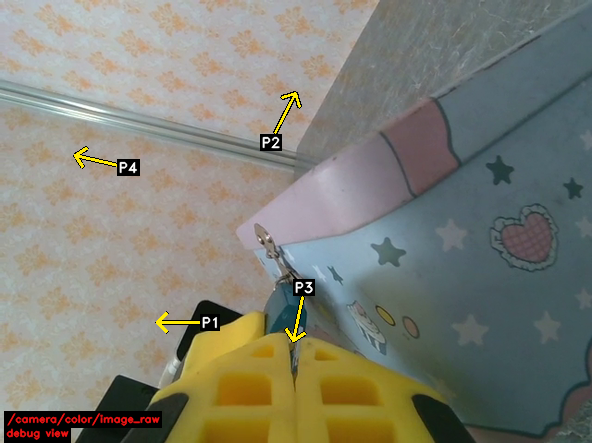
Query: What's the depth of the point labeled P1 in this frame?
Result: 27.1 inches.
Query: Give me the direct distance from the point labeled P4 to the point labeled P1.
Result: 15.3 inches.
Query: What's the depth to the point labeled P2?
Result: 27.1 inches.
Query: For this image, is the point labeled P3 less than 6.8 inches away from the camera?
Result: Yes.
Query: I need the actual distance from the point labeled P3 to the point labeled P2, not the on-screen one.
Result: 25.9 inches.
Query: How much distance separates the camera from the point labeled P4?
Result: 29.6 inches.
